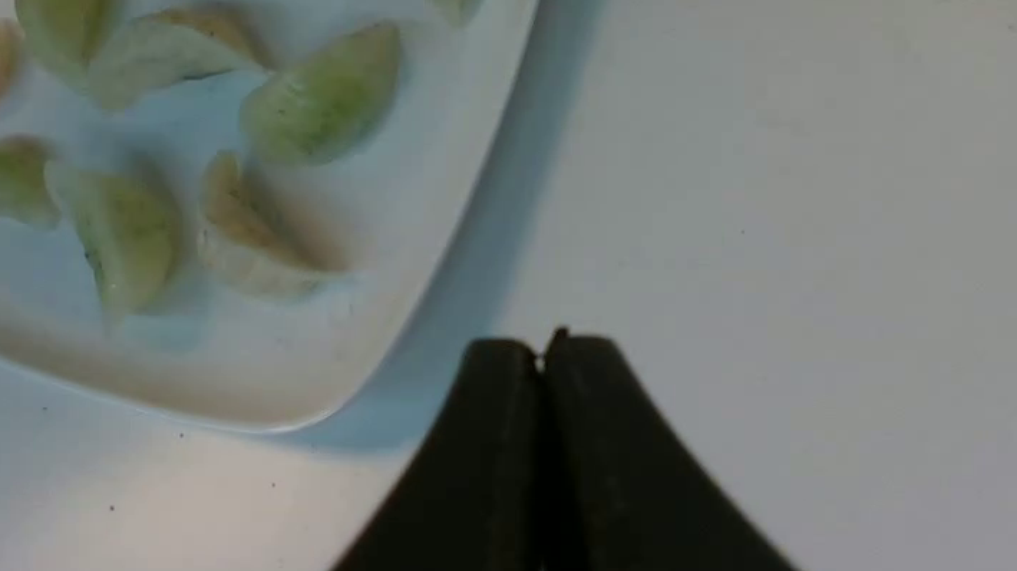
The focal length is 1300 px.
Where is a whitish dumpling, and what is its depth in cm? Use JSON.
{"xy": [313, 112], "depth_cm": 40.2}
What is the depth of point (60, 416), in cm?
41.4
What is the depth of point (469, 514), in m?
0.085
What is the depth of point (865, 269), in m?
0.354
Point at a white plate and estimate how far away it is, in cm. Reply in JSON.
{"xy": [243, 363], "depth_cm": 39.4}
